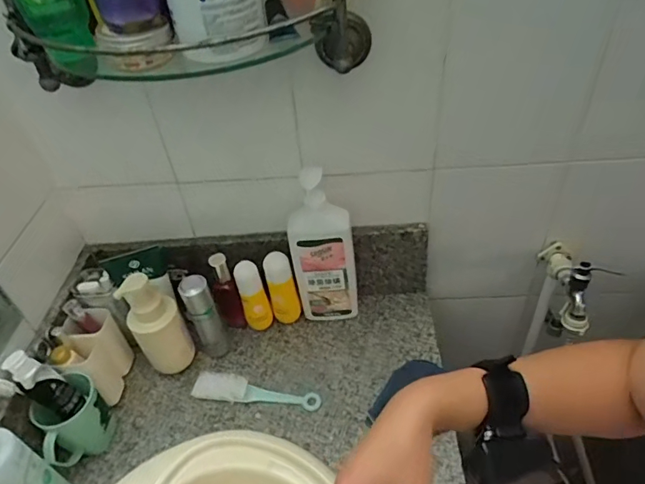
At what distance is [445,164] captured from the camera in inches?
27.03

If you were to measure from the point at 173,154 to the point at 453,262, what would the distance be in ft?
1.599

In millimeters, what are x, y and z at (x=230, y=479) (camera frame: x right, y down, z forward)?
(-121, 315, 633)

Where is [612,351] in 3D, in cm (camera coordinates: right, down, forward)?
(24.2, 9.2, 39.9)

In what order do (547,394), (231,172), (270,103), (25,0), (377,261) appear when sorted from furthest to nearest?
(377,261)
(231,172)
(270,103)
(25,0)
(547,394)

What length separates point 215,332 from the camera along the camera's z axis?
2.466 ft

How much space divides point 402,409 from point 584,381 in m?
0.153

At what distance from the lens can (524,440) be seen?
38.3 cm

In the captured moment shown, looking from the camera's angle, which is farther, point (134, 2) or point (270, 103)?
point (270, 103)

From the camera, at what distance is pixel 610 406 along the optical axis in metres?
0.385

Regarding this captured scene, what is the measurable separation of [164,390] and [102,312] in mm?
155

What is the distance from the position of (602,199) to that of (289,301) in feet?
1.709

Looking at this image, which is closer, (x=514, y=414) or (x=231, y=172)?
(x=514, y=414)

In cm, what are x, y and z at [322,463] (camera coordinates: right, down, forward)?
(0.0, 30.0, 64.8)

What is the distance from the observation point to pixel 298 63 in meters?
0.603

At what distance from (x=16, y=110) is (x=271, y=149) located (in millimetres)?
351

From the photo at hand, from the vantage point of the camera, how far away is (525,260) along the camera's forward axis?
821mm

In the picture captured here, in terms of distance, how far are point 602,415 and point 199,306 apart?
1.707 feet

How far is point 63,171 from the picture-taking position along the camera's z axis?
2.378 ft

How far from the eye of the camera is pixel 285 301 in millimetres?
795

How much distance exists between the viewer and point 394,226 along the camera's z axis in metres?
0.762

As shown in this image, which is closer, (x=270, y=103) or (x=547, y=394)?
(x=547, y=394)

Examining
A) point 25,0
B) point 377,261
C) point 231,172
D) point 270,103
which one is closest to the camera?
point 25,0
